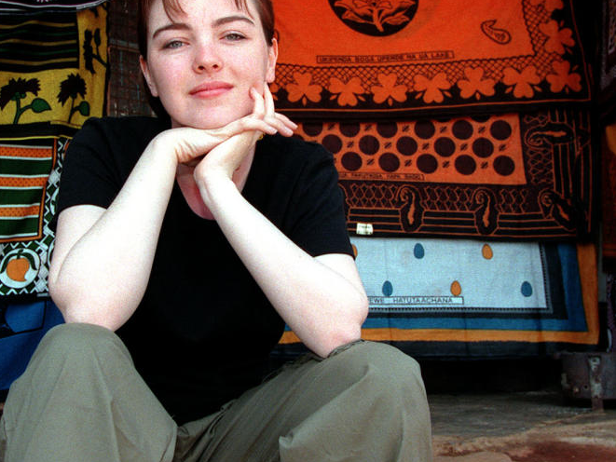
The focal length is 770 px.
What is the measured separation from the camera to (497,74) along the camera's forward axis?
3.51 m

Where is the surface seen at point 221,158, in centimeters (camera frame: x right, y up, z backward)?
(-16, 13, -138)

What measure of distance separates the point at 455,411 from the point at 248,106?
185 centimetres

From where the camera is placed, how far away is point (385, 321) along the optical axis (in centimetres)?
342

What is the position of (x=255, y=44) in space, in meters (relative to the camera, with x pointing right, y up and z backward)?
(-0.10, 0.37, -1.52)

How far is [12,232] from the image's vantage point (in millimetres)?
3081

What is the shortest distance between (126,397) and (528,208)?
109 inches

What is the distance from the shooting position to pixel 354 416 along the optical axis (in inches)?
43.3

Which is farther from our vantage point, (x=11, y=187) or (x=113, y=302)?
(x=11, y=187)

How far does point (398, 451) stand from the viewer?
1099mm

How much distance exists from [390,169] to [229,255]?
2.09m

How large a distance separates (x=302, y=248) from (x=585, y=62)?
8.22 ft

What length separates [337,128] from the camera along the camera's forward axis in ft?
11.4

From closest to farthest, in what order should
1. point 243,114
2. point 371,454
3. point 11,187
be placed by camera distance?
point 371,454 < point 243,114 < point 11,187

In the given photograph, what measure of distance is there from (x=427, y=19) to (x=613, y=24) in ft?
2.50

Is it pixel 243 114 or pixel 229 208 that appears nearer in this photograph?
pixel 229 208

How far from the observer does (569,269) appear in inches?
140

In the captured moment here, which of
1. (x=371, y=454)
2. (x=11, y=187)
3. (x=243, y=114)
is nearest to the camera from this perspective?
(x=371, y=454)

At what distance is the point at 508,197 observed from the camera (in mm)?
3519

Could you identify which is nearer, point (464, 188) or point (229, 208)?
point (229, 208)

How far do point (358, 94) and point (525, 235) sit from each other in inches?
37.4

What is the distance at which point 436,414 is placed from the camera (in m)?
2.94

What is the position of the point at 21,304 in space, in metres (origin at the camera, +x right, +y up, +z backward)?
(-1.17, -0.30, -3.08)
